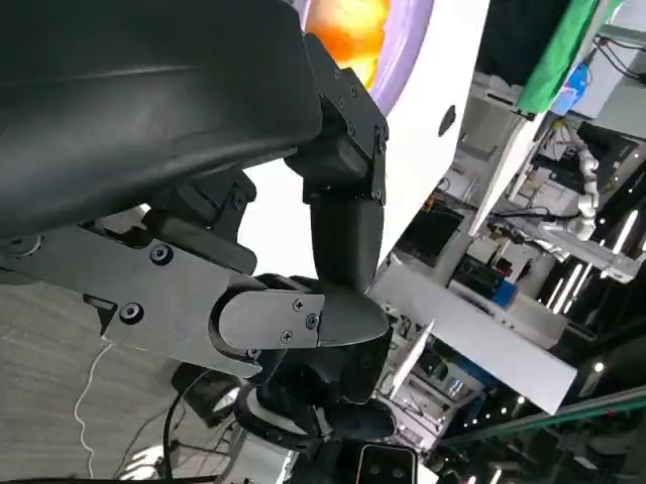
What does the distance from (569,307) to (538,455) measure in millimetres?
1689

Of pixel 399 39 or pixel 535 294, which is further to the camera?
pixel 535 294

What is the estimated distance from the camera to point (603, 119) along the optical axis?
49.94 inches

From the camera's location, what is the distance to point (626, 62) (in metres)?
1.35

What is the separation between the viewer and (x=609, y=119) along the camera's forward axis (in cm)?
126.1

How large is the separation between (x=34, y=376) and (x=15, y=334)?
20.8 cm

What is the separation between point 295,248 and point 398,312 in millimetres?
3234

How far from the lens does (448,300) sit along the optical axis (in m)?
3.42

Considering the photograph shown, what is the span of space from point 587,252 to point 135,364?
96.23 inches

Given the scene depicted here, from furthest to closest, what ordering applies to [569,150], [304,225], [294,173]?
[569,150], [304,225], [294,173]

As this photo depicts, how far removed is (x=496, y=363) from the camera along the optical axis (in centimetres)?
313.9

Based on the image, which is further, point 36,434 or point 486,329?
point 486,329

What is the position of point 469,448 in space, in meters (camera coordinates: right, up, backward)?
(1.679, -2.443, -4.678)

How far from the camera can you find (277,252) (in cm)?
41.6

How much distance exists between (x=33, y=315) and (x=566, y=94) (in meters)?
1.73

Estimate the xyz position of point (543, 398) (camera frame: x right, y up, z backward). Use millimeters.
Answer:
(1613, -1171, -2952)

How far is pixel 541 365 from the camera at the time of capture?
3.02 meters

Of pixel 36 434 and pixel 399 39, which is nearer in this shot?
pixel 399 39

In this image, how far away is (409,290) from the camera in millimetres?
3565

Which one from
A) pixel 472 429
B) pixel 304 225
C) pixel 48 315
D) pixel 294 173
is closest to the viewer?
pixel 294 173

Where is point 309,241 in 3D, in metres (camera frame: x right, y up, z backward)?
(-0.022, 0.002, -0.472)

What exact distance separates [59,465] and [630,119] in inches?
93.22

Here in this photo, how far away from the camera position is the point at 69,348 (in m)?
1.27
